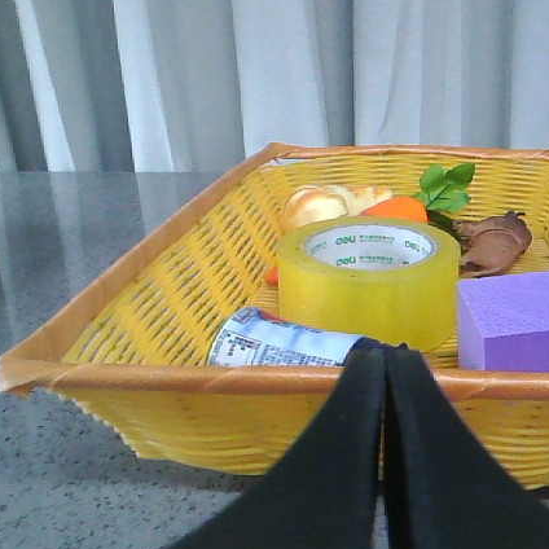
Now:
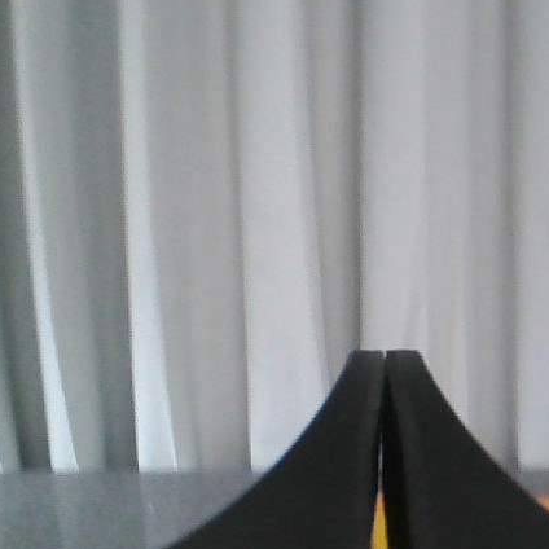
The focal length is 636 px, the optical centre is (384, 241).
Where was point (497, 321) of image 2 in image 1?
[497, 17]
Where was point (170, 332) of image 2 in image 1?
[156, 24]
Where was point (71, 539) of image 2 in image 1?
[71, 208]
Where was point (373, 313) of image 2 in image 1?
[368, 4]
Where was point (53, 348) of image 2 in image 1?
[37, 39]
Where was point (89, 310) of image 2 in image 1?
[71, 3]
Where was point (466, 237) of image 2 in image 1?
out of view
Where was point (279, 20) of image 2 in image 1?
out of view
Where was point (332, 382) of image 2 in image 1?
[325, 85]
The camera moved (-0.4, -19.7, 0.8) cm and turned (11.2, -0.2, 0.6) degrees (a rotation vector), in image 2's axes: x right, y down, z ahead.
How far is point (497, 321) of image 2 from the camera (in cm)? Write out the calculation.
In image 1: (497, 17)
Lens distortion: small
Corrected for the turn = (497, 17) rotated by (-11.2, 0.2, -0.6) degrees = (492, 148)
Shift in y = 148 - 321 = -173 px
Pixels from centre = 148 - 241 = -93 px
Depth = (focal length × move down - pixels from centre × move ahead) / shift = (636 × (-19.7) - (-93) × 0.8) / (-173) = (-12529.2 - (-74.4)) / (-173) = -12454.8 / (-173) = 72.0 cm
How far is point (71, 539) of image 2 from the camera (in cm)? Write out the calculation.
In image 1: (71, 208)
Lens distortion: small
Corrected for the turn = (71, 208) rotated by (-11.2, 0.2, -0.6) degrees = (71, 336)
Shift in y = 336 - 539 = -203 px
Pixels from centre = 336 - 241 = 95 px
Depth = (focal length × move down - pixels from centre × move ahead) / shift = (636 × (-19.7) - 95 × 0.8) / (-203) = (-12529.2 - 76) / (-203) = -12605.2 / (-203) = 62.1 cm
